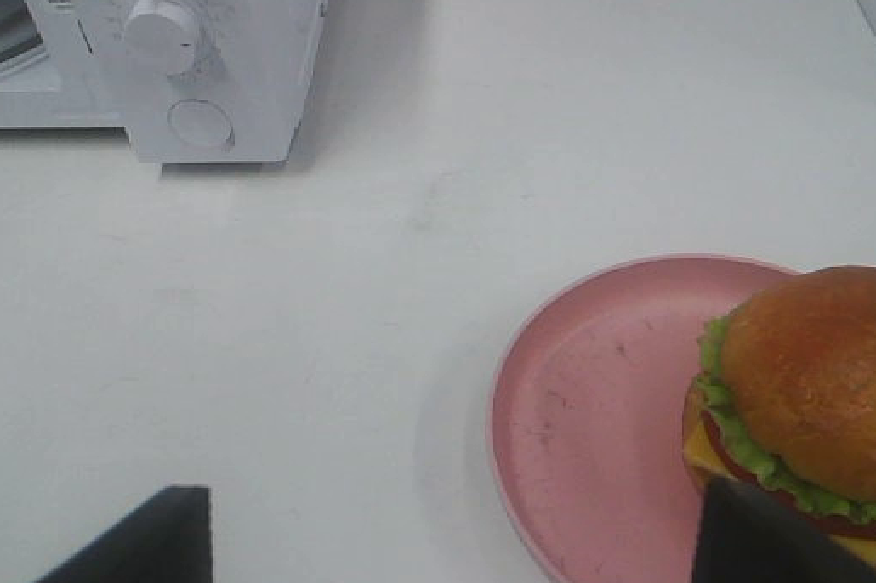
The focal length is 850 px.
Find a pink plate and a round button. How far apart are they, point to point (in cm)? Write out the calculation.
Pink plate: at (585, 407), depth ≈ 41.2 cm
Round button: at (201, 123), depth ≈ 50.3 cm
Offset across the image ≈ 26.5 cm
Depth offset = 50.3 − 41.2 = 9.1 cm
Straight-line distance = √(offset across the image² + depth offset²) = √(26.5² + 9.1²) = 28.0 cm
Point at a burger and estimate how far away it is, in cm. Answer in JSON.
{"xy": [844, 390], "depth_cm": 30.1}
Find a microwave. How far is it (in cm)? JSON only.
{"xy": [174, 46], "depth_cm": 44.4}
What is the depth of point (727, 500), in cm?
10.9
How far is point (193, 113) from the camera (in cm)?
49.7
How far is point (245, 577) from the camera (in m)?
0.37
